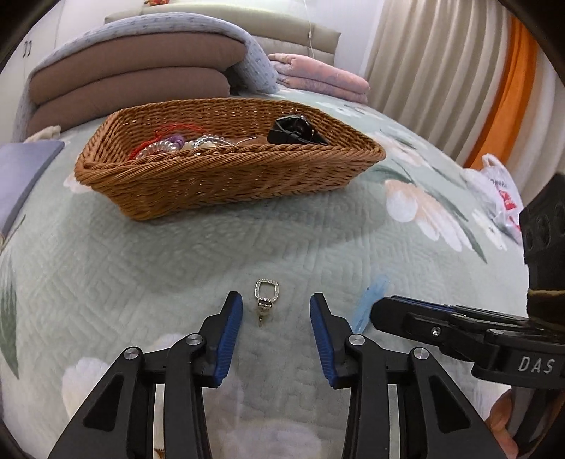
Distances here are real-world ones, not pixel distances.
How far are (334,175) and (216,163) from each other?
0.128 metres

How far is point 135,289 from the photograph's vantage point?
115 millimetres

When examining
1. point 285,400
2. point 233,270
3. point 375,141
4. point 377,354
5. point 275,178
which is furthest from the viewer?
point 375,141

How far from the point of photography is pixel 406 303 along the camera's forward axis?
0.320ft

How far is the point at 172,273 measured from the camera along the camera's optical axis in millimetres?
130

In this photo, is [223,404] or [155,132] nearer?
[223,404]

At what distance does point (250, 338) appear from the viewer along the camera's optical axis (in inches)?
4.47

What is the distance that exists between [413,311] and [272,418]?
3.62 inches

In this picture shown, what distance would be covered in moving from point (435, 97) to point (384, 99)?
0.560m

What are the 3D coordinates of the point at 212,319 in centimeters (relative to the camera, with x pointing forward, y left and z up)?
(9.4, 3.1, -3.6)

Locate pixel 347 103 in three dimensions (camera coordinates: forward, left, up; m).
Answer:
(1.035, -0.401, 0.804)

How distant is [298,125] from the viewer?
0.759 feet

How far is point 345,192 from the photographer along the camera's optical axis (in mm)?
244

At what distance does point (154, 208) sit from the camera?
0.143 metres

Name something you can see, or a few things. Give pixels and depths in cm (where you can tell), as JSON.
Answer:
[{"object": "wicker basket", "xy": [226, 177], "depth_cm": 14.8}, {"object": "plastic bag", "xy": [494, 191]}, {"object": "small silver earring", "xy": [266, 296], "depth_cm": 13.3}, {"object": "quilted bedspread", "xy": [141, 268], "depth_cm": 12.6}, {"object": "grey folder", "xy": [21, 170]}]

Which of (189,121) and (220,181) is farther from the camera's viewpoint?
(189,121)

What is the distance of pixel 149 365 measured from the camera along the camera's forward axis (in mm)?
61

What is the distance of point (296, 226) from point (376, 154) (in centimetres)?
11.2
